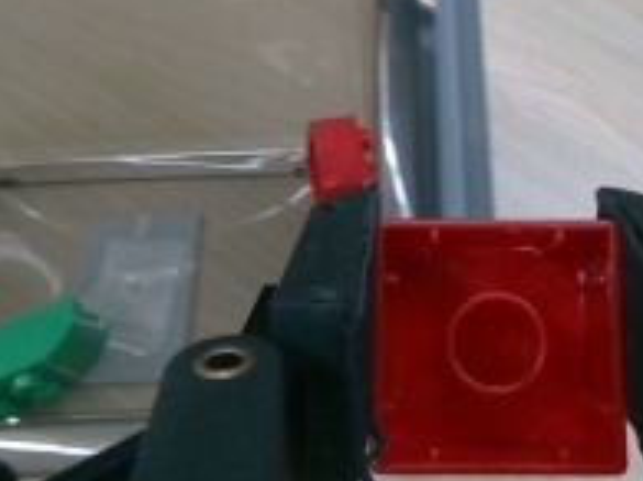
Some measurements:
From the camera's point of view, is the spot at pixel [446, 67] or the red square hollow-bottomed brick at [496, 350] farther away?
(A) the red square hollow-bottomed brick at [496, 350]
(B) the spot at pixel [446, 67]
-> B
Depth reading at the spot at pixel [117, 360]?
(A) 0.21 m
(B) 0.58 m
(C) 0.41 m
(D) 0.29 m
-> D
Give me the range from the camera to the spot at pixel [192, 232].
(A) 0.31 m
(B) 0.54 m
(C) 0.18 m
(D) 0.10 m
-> A
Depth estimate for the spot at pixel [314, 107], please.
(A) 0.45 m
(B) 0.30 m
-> B
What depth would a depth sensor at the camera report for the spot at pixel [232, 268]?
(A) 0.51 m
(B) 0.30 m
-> B
